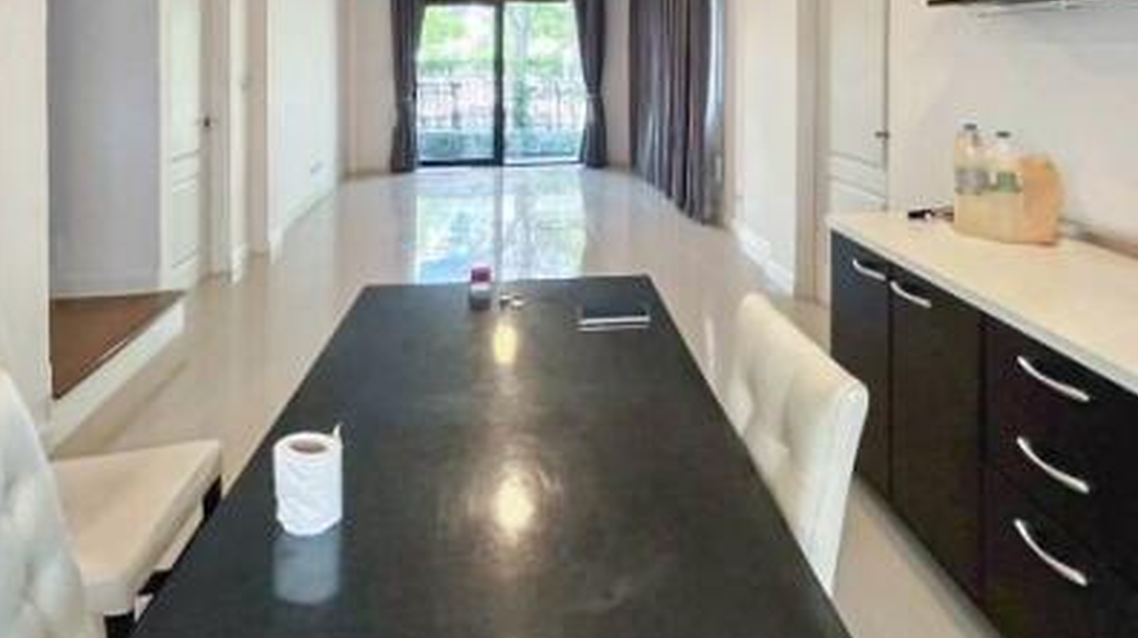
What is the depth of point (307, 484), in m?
1.27
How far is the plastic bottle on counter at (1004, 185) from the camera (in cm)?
287.1
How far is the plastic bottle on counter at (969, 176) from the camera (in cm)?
299.6
